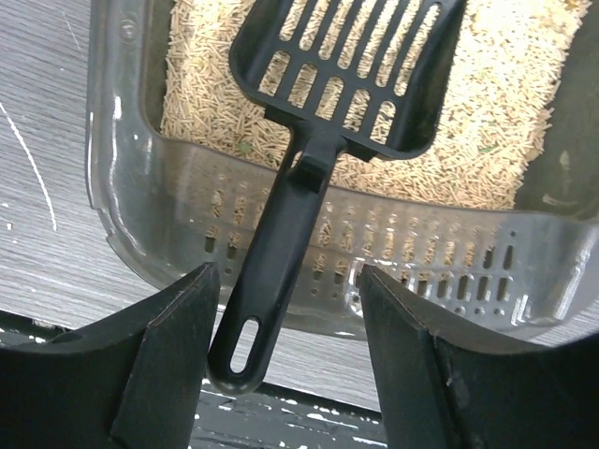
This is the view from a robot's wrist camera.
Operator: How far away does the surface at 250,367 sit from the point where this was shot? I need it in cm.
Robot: The distance from the camera to the surface at 250,367 is 12.9 centimeters.
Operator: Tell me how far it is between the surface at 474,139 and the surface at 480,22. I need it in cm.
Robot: The surface at 480,22 lies at a distance from the surface at 474,139 of about 6.5 centimeters.
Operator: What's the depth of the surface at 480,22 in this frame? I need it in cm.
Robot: Seen from the camera, the surface at 480,22 lies at a depth of 20.3 centimeters.
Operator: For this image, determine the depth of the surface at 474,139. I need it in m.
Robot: The surface at 474,139 has a depth from the camera of 0.229 meters.
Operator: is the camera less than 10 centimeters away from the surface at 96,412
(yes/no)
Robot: Yes.
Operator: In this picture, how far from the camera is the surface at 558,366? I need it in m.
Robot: Along the camera's viewing axis, the surface at 558,366 is 0.043 meters out.
